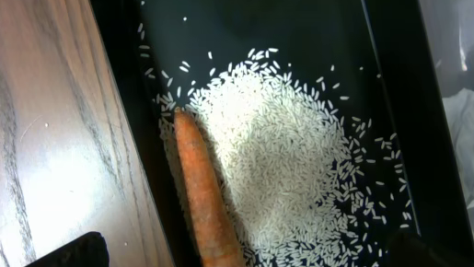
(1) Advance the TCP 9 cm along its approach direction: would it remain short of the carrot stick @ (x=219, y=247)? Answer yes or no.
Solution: No.
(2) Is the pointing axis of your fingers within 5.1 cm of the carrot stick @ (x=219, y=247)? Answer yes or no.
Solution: No.
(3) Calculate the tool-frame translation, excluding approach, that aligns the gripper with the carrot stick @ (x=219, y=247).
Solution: 1.6 cm to the left, 7.0 cm down.
